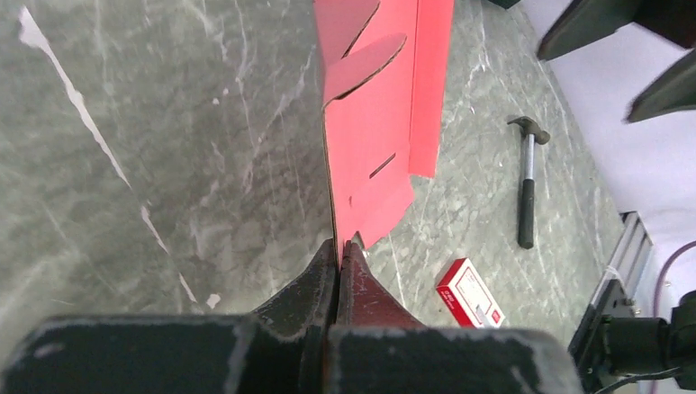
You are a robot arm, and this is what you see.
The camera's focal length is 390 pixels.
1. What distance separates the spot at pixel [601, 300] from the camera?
roughly 483 millimeters
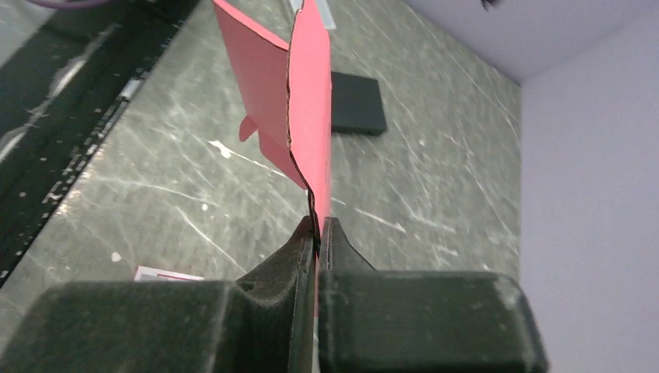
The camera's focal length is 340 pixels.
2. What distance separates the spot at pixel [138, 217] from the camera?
roughly 383 millimeters
